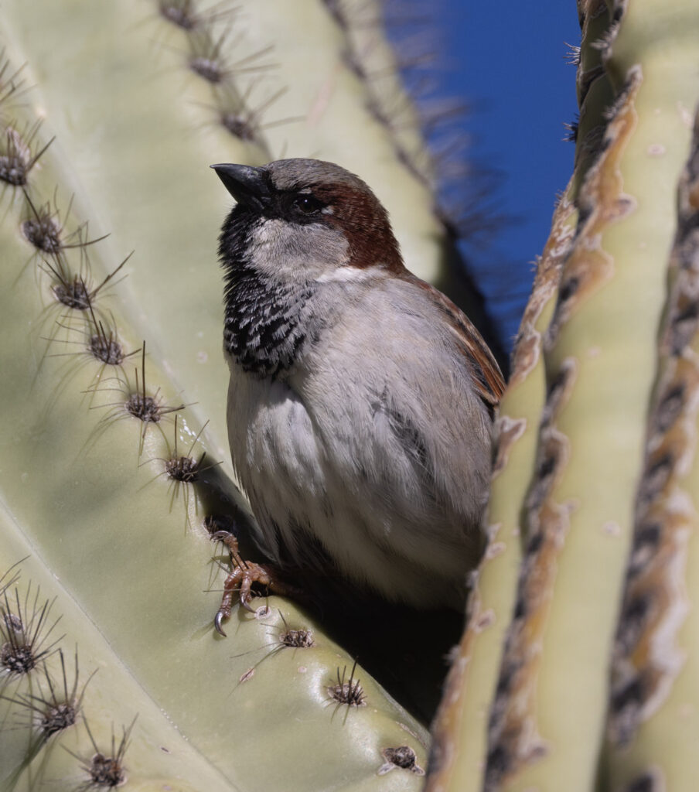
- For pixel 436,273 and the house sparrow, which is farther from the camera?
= pixel 436,273
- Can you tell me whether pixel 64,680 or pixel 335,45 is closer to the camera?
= pixel 64,680
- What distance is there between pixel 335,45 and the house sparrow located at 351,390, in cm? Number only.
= 12.6
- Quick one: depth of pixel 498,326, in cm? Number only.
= 40.3
